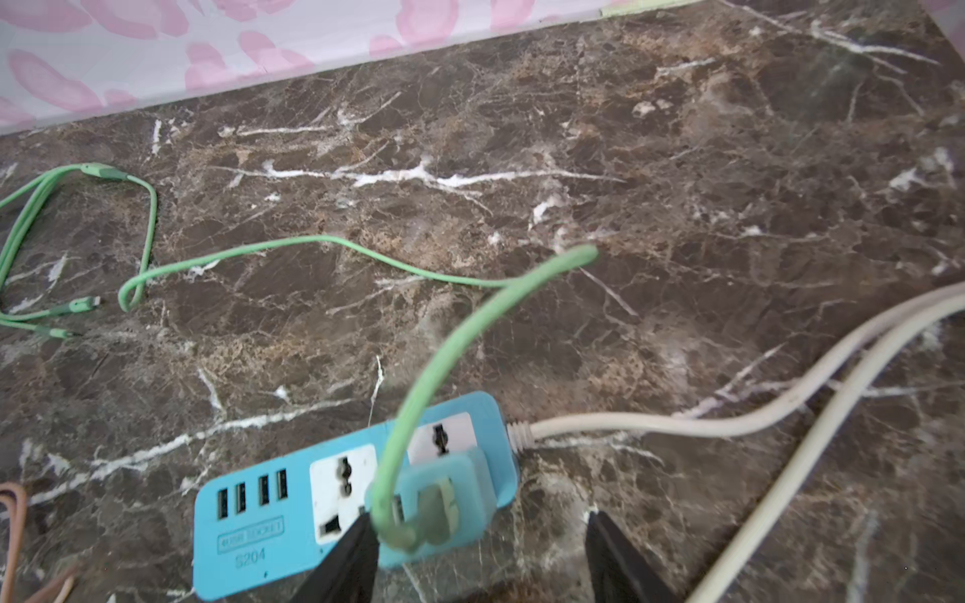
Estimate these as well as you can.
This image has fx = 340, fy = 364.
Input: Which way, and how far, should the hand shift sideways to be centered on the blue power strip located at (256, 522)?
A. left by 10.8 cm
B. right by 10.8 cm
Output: A
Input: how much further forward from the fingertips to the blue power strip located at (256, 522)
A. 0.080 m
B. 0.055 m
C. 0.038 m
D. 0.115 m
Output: C
